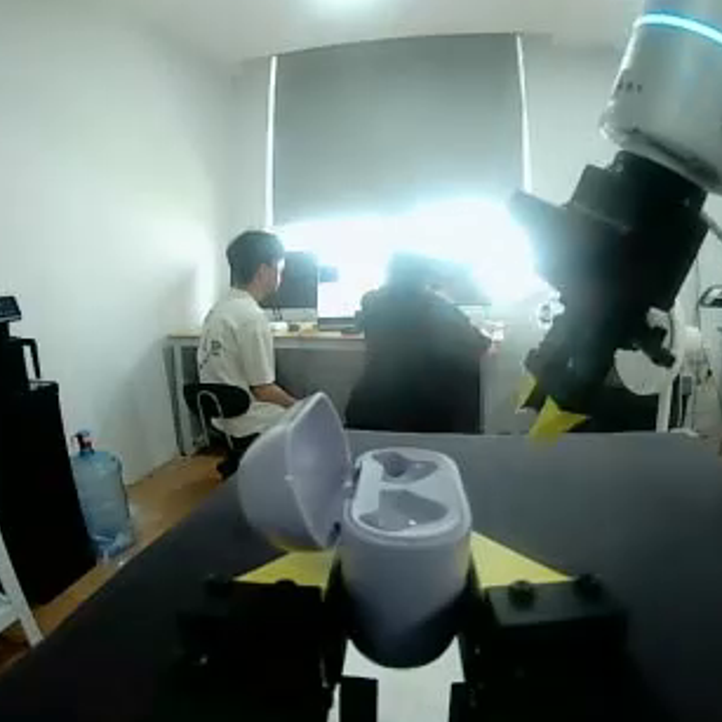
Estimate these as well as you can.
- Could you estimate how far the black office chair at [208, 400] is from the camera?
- About 180.0 centimetres.
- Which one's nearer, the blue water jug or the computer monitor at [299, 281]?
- The blue water jug.
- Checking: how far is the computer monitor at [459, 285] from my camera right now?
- About 278.6 centimetres.
